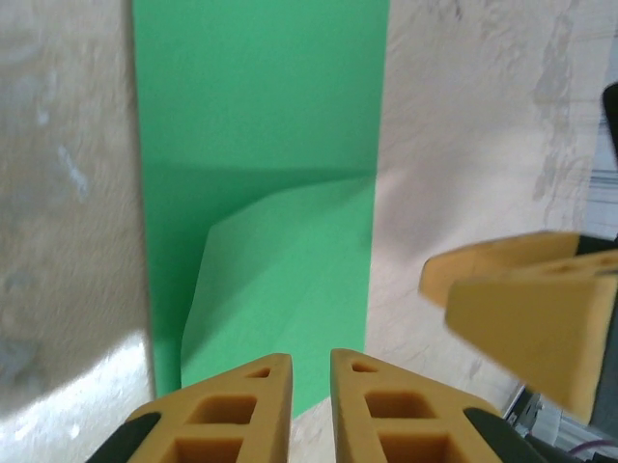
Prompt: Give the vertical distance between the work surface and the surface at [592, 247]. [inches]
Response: 2.8

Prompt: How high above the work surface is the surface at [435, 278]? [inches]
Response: 1.2

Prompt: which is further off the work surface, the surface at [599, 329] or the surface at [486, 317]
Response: surface at [599, 329]

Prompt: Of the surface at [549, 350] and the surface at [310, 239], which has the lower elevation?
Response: surface at [310, 239]

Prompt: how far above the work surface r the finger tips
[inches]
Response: 1.5

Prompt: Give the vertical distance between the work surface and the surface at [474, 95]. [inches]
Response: 0.0

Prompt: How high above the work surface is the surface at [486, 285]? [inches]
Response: 2.4

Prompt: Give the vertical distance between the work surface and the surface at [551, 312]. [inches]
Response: 3.0

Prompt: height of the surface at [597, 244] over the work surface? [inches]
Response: 2.9

